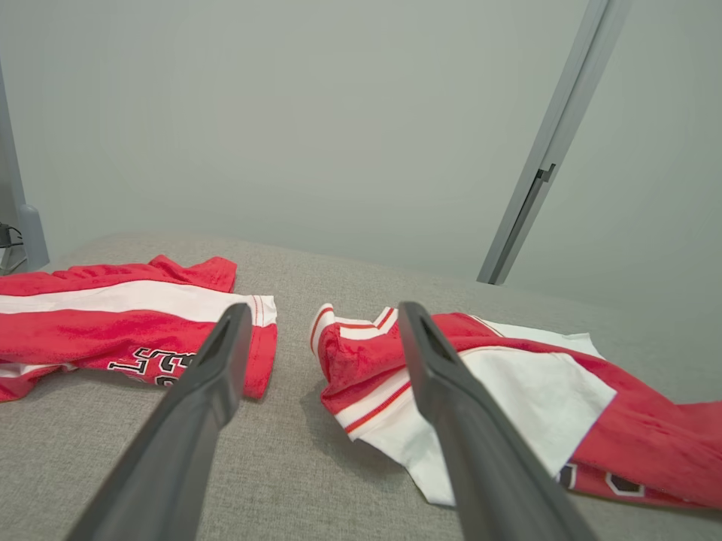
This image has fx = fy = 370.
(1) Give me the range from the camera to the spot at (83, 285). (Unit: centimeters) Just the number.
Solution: 26.6
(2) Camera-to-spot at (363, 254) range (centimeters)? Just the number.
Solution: 76.9
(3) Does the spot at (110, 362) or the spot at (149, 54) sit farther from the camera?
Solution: spot at (149, 54)
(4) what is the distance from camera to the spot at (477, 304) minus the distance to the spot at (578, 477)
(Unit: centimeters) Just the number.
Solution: 20.3
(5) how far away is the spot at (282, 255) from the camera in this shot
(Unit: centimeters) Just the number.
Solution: 44.7
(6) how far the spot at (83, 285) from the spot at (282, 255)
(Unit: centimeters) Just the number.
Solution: 21.9
